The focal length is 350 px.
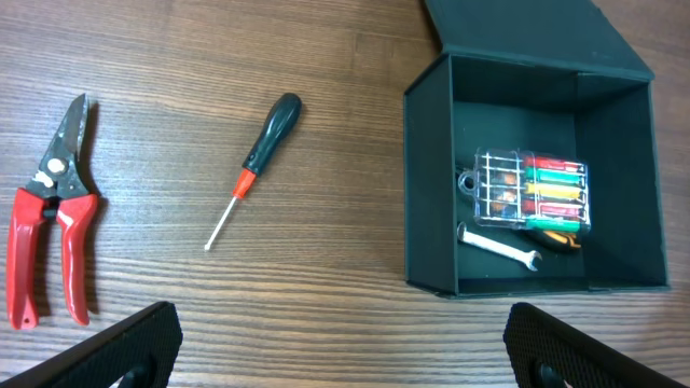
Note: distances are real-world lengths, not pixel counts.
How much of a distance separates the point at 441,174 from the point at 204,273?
20.0 cm

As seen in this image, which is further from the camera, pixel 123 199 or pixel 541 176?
pixel 541 176

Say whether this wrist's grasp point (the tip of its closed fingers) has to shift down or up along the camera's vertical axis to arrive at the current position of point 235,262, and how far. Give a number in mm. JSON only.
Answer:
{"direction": "down", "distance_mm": 21}

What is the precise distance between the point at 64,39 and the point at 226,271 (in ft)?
0.740

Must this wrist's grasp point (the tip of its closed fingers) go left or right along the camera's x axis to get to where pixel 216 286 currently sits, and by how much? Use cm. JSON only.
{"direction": "left", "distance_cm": 10.2}

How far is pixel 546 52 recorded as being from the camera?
281 millimetres

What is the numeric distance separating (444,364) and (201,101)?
31.4 cm

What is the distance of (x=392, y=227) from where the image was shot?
1.040 feet

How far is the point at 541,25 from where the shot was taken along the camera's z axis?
1.001 feet

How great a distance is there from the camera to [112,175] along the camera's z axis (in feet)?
0.892

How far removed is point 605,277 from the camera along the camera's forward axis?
1.068ft

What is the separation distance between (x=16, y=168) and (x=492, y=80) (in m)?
0.382

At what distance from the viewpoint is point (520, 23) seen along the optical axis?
11.73 inches

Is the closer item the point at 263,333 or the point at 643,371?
the point at 643,371

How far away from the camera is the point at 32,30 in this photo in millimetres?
271

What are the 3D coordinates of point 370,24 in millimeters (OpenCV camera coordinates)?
(24, -164, 336)

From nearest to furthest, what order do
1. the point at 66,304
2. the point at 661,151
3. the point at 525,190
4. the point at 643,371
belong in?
the point at 643,371 < the point at 66,304 < the point at 525,190 < the point at 661,151

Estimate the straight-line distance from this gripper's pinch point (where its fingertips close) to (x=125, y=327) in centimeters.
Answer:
5.1

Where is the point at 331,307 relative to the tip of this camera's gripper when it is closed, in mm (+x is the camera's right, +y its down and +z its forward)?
(-11, 62, 202)

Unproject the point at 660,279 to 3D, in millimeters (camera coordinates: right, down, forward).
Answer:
(257, 69, 282)

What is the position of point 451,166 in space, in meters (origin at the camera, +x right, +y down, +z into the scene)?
(0.075, -0.020, 0.248)

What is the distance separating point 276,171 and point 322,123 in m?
0.061

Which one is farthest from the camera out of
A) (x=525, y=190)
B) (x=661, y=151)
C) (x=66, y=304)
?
(x=661, y=151)

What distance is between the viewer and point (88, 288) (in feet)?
0.852

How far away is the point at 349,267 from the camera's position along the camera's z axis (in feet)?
0.999

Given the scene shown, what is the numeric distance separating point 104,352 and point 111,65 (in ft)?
0.955
